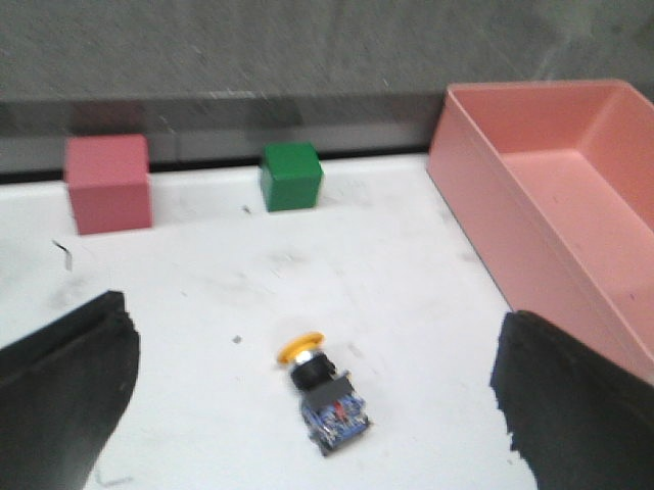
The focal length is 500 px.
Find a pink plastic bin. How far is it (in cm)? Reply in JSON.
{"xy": [542, 167], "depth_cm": 59.3}
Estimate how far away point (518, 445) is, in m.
0.09
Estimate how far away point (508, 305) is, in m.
0.45
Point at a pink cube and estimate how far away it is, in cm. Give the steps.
Position in the image: (105, 178)
Edge pixels: (104, 136), (110, 231)
Size in pixels = √((110 − 104)² + (231 − 136)²) = 95 px
Physical size ≈ 8.0 cm
Depth = focal length × physical size ÷ size in pixels = 500 × 8.0 ÷ 95 = 42.1 cm
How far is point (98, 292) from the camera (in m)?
0.39
